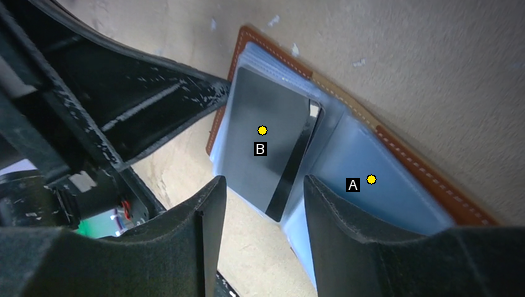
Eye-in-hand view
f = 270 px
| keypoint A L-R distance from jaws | Right by 5 centimetres. |
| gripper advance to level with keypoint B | 3 centimetres. |
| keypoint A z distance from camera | 13 centimetres. |
